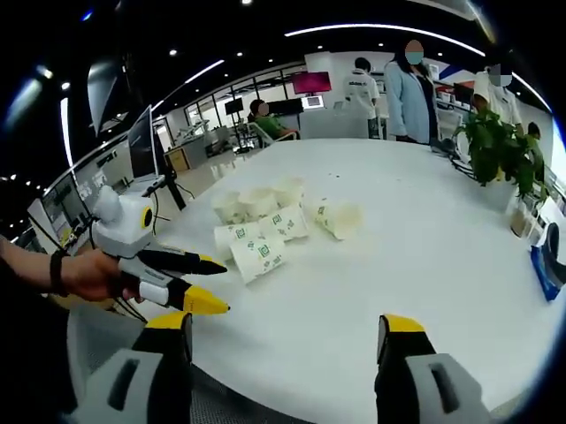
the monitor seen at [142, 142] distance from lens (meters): 0.434
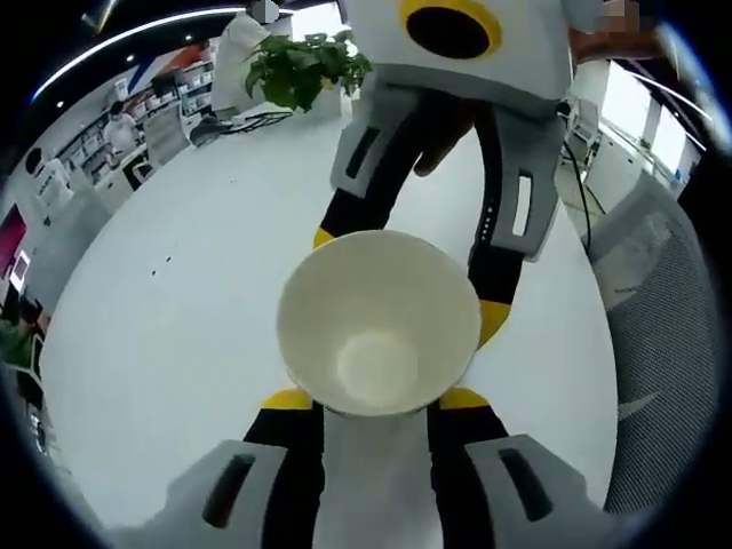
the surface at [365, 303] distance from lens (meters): 0.107
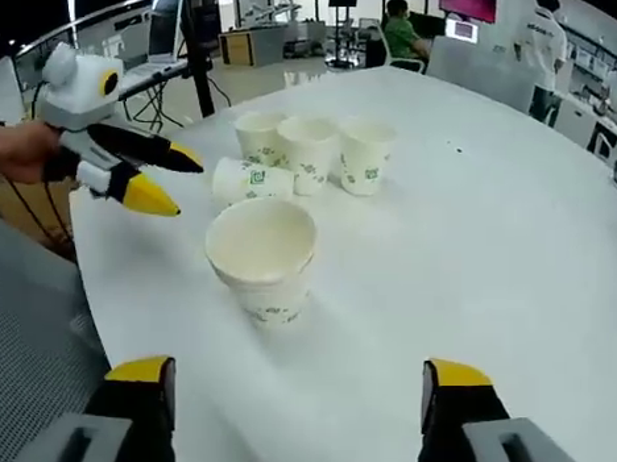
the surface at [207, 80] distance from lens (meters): 0.608
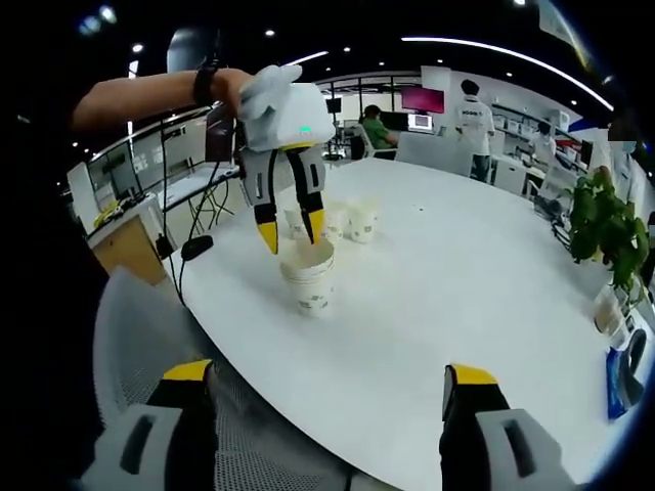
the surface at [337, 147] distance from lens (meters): 4.539
